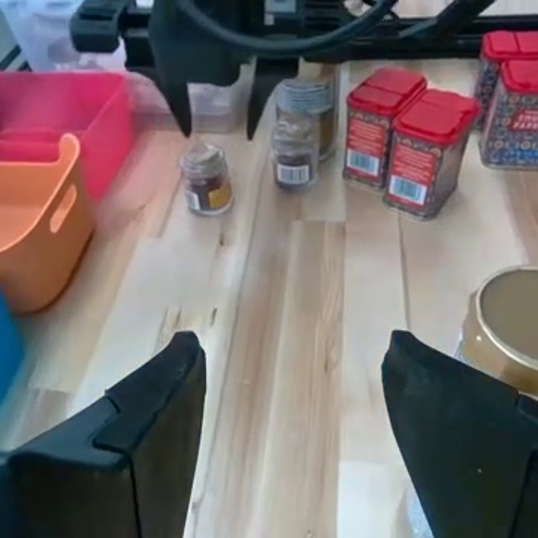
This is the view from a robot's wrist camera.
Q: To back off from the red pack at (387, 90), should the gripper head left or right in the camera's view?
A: left
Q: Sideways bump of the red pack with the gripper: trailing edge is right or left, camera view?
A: left
